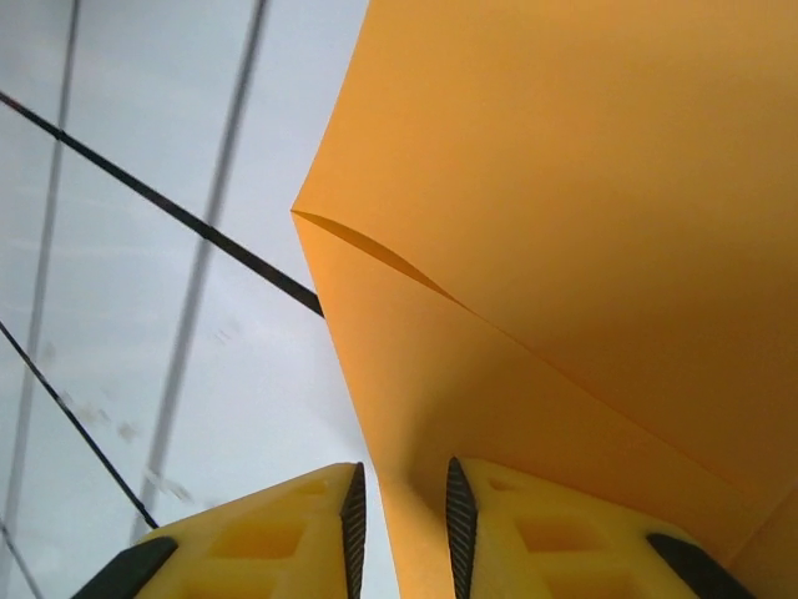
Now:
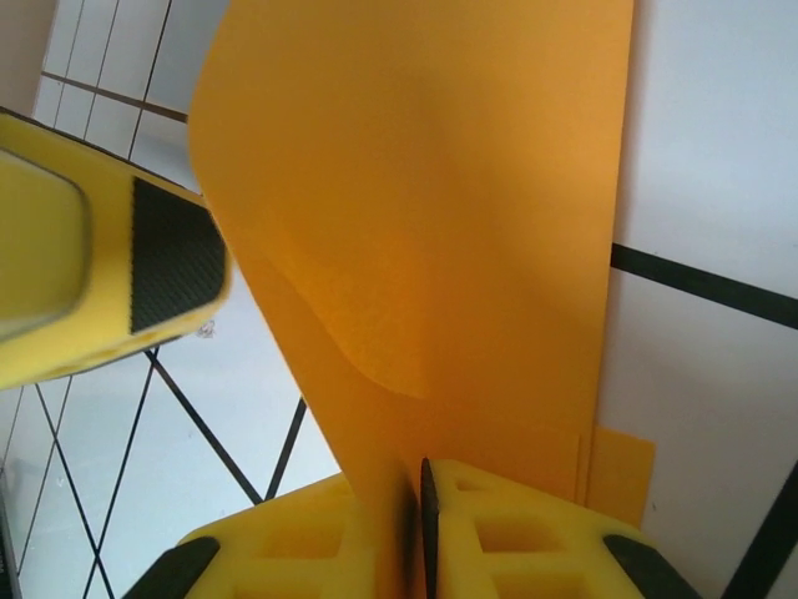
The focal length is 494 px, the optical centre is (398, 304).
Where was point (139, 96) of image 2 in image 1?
[50, 117]
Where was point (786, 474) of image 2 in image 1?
out of view
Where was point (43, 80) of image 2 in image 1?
out of view
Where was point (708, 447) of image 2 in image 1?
out of view
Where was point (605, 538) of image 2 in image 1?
on the gripper
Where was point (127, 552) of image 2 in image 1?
out of view
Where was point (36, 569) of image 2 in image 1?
out of view
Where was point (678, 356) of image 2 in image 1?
out of view
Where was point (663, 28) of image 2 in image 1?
out of view
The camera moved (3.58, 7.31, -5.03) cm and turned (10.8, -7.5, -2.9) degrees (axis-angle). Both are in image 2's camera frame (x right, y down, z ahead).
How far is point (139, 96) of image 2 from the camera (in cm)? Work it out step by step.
Match in image 1: (50, 117)
Lens distortion: small
Without the rotation = (50, 117) rotated by (-10.8, 7.5, 2.9) degrees = (160, 214)
Parallax in y = 214 − 96 = 118 px
Pixels from centre = 214 − 304 = -90 px
Depth = (focal length × move down − pixels from centre × move ahead) / parallax = (494 × 7.31 − (-90) × (-5.03)) / 118 = (3611.14 − 452.7) / 118 = 3158.44 / 118 = 26.8 cm
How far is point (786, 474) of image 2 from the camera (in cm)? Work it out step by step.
Match in image 1: out of view, so can't triangulate
Depth ≈ 6.7 cm
